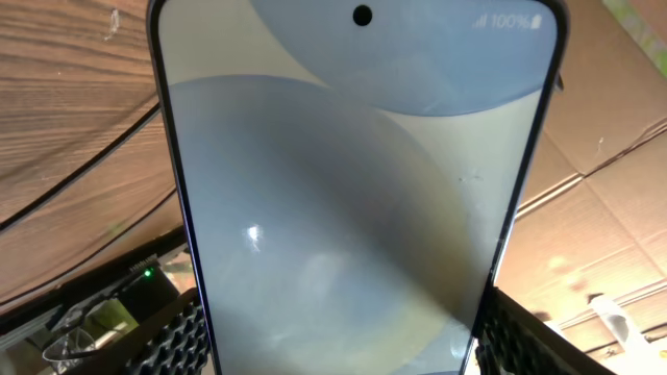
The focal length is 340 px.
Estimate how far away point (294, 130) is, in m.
0.069
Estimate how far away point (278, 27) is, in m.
0.061
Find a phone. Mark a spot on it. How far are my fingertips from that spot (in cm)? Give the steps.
Where the fingertips would meet: at (331, 308), depth ≈ 9.5 cm
Phone: at (355, 108), depth ≈ 6.7 cm
Ahead = object depth − fingertip depth = 6.7 − 9.5 = -2.8 cm
Right of the fingertips ≈ 0.5 cm
Down from the fingertips ≈ -4.9 cm
Total distance = √(ahead² + right² + down²) = √((-2.8)² + 0.5² + (-4.9)²) = 5.7 cm
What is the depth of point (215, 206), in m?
0.076
